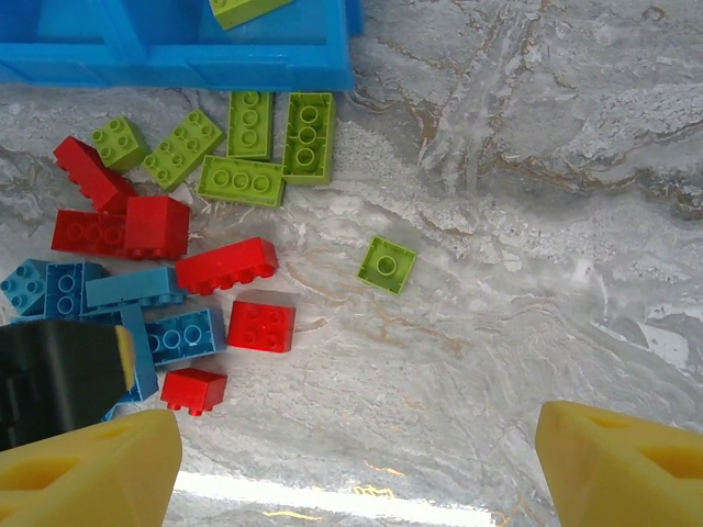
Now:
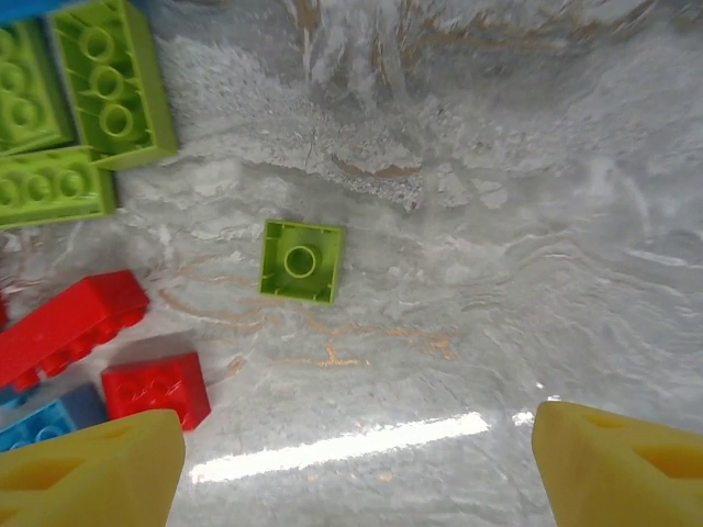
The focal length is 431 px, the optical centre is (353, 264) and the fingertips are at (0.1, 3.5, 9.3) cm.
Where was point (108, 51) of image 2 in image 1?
[313, 119]
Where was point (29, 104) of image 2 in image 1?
[253, 134]
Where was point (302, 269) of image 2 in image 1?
[385, 271]
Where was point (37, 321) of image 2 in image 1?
[220, 253]
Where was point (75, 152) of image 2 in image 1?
[271, 166]
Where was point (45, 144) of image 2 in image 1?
[254, 157]
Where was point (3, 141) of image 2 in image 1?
[231, 149]
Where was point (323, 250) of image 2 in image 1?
[401, 264]
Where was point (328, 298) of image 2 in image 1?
[397, 292]
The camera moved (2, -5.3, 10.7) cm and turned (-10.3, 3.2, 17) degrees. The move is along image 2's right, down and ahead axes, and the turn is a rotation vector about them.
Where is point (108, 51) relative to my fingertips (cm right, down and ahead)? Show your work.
Same point in image 1: (313, 119)
Lens distortion: small
With the camera's turn undone = (313, 119) rotated by (10.3, -3.2, -17) degrees = (228, 49)
Parallax in x = 228 − 108 = 120 px
Pixels from centre = 228 − 353 = -125 px
Depth = (focal length × move right − pixels from centre × move ahead) / parallax = (431 × 2 − (-125) × 10.7) / 120 = (862 − (-1337.5)) / 120 = 2199.5 / 120 = 18.3 cm
Right of the camera ≈ -10.6 cm
Down from the camera ≈ -9.2 cm
From the fingertips = (right, down, depth) − fingertips = (-10.6, -9.2, 18.3) − (0.1, 3.5, 9.3) = (-10.7, -12.7, 9.0) cm
Between the fingers? no
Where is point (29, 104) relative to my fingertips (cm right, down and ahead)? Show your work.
Same point in image 1: (253, 134)
Lens distortion: small
With the camera's turn undone = (253, 134) rotated by (10.3, -3.2, -17) degrees = (171, 85)
Parallax in x = 171 − 29 = 142 px
Pixels from centre = 171 − 353 = -182 px
Depth = (focal length × move right − pixels from centre × move ahead) / parallax = (431 × 2 − (-182) × 10.7) / 142 = (862 − (-1947.4)) / 142 = 2809.4 / 142 = 19.8 cm
Right of the camera ≈ -15.1 cm
Down from the camera ≈ -7.4 cm
From the fingertips = (right, down, depth) − fingertips = (-15.1, -7.4, 19.8) − (0.1, 3.5, 9.3) = (-15.2, -10.9, 10.5) cm
Between the fingers? no
